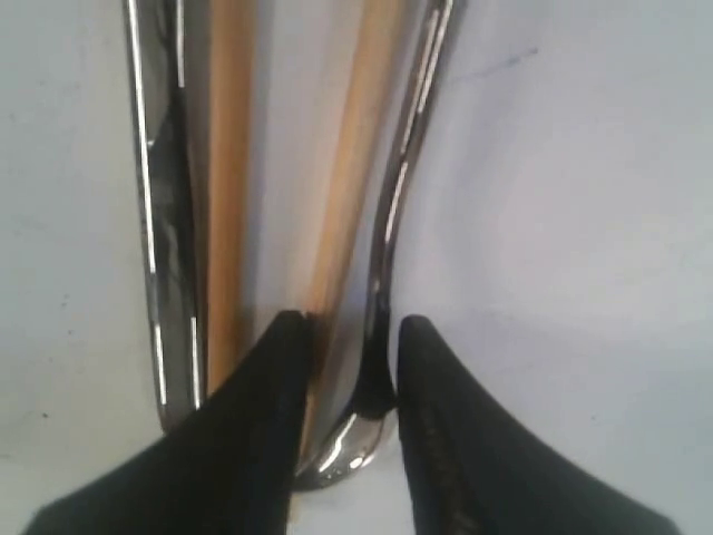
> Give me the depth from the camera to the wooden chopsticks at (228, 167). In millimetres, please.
approx. 109 mm
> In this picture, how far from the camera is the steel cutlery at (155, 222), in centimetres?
approx. 11.1 cm
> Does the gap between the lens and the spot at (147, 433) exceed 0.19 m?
no
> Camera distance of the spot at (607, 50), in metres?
approx. 0.104 m
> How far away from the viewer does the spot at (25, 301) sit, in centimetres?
approx. 11.8 cm
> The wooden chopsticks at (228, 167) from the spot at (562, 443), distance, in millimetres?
approx. 110 mm
